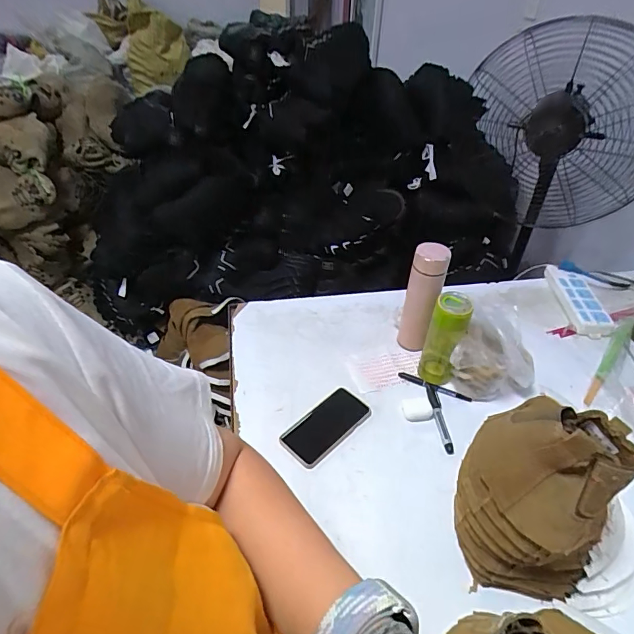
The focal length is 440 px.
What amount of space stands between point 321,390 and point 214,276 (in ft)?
3.56

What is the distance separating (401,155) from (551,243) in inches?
31.57

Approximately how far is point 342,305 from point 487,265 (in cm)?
114.5

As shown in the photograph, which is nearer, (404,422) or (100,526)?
(100,526)

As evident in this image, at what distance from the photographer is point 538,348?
100.2cm

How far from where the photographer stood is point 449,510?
2.235 feet

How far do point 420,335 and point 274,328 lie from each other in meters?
0.32

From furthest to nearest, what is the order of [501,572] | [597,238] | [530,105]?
[597,238] → [530,105] → [501,572]

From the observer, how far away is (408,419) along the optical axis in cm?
81.0

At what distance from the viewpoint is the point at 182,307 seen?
5.545ft

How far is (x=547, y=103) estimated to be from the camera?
4.083 feet

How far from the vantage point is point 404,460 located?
0.75 metres

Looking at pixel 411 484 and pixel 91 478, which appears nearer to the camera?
pixel 91 478

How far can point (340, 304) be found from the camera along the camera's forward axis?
42.17 inches

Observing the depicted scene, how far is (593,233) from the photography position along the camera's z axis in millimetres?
1428

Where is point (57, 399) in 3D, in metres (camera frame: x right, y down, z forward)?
(-0.118, 0.037, 0.199)

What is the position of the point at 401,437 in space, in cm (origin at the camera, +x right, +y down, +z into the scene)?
(15.0, 21.6, 78.4)

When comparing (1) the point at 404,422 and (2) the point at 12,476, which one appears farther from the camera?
(1) the point at 404,422

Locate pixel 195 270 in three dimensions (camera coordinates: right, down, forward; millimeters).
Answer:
(-505, -193, 1825)

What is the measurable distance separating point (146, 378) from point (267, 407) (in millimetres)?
549

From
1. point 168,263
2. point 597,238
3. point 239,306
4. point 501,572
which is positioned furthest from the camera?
point 168,263

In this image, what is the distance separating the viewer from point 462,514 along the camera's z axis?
1.940ft

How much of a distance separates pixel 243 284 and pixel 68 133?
3.500 feet
